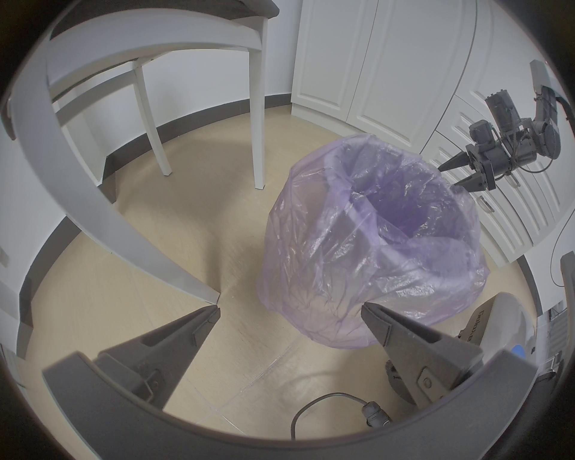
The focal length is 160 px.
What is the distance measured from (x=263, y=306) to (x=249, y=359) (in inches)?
4.12

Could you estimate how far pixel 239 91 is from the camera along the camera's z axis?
0.71 meters

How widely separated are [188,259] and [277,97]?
47.76 inches

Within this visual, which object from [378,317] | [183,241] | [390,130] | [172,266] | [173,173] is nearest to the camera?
[378,317]

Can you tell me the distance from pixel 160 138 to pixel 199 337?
94.7 centimetres

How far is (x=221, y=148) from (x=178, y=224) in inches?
15.53

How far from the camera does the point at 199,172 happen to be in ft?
1.59

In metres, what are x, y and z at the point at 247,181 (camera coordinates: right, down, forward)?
(-0.126, -0.160, 0.476)

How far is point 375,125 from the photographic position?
587 mm

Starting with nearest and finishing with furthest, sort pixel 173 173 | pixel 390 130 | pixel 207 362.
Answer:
pixel 207 362, pixel 173 173, pixel 390 130

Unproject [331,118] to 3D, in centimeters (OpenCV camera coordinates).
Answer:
(24.8, -62.4, 72.6)

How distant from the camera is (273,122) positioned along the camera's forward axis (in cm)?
77.3

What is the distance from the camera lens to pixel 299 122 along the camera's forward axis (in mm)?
806

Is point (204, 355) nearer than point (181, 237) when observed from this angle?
Yes

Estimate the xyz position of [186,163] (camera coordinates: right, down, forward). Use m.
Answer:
(-0.397, -0.267, 0.514)

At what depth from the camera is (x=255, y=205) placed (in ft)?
1.39

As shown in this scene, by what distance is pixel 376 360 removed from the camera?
230 mm

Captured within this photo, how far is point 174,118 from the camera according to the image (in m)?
0.57

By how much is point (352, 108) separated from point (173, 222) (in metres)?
0.90

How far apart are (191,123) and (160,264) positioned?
90.5cm

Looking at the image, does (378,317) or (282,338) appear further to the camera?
(282,338)

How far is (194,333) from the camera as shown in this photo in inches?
2.52

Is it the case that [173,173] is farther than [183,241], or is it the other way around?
[173,173]
